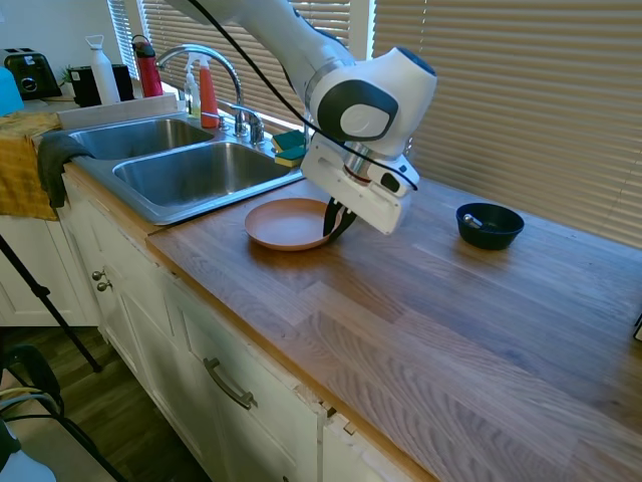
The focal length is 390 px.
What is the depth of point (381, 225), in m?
0.643
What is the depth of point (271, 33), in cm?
50.5
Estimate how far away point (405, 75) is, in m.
0.503
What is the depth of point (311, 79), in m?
0.513
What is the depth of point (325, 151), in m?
0.646
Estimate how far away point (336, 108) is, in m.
0.485
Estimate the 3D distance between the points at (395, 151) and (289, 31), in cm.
21.6
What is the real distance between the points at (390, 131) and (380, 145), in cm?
2.6
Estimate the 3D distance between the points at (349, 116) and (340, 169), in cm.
15.8
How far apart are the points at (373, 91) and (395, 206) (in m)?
0.187
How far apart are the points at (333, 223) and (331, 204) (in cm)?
3.8
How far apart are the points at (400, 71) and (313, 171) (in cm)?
22.9
